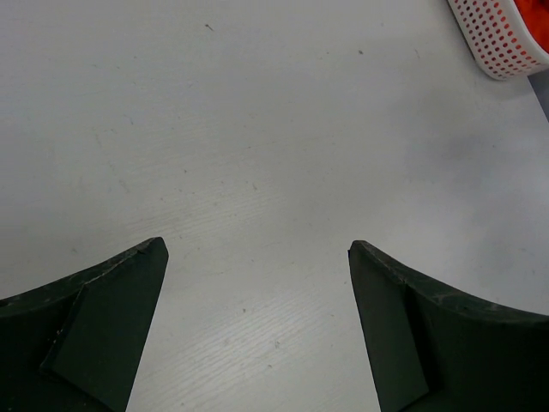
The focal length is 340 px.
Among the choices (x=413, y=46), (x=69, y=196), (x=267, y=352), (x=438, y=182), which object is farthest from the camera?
(x=413, y=46)

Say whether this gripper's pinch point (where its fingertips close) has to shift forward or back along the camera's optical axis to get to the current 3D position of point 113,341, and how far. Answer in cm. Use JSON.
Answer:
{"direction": "back", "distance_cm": 4.6}

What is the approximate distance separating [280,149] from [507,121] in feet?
1.447

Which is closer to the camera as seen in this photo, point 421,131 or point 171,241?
point 171,241

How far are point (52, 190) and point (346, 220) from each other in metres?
0.282

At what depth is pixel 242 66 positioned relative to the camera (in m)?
0.361

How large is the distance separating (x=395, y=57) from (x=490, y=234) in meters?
0.285

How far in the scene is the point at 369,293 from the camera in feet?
0.394

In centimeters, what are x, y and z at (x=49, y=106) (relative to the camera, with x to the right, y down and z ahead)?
(-18.1, -8.5, 27.5)

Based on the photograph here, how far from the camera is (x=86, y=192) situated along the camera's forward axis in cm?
27.3

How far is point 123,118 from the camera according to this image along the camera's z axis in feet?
0.976

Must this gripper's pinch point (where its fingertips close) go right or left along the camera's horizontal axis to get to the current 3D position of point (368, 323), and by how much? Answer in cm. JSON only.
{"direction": "right", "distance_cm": 4.2}

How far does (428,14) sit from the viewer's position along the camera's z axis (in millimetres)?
529

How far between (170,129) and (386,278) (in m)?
0.264

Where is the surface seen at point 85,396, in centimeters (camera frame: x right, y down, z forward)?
(-4.8, 4.9, 8.8)

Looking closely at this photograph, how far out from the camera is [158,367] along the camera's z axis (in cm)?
26.7

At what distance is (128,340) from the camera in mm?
114

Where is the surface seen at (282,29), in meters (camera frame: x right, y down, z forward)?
(0.017, -0.213, 0.396)

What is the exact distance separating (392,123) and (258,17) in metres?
0.211

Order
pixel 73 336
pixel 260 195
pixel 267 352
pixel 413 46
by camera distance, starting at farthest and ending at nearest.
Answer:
pixel 413 46
pixel 260 195
pixel 267 352
pixel 73 336

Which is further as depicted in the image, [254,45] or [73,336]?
[254,45]

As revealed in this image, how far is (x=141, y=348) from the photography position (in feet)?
0.415

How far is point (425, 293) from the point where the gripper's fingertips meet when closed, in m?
0.079

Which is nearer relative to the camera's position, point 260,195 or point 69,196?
point 69,196

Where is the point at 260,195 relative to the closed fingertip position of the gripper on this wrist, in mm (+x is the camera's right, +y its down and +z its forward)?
(-2, -31, 187)

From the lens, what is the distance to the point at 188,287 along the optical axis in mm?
290

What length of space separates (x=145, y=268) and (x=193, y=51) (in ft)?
0.924
